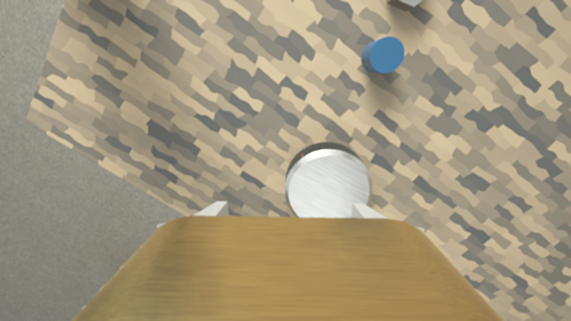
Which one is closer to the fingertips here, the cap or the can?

The can

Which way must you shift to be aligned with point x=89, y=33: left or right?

Left

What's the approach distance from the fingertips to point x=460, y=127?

0.120 metres

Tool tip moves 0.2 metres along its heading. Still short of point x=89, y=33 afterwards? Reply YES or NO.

NO

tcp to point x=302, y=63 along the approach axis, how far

0.121 metres

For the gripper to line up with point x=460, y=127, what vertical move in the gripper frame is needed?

0.029 metres up

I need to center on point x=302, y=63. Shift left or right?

Right

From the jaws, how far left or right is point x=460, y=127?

0.169 metres to the right

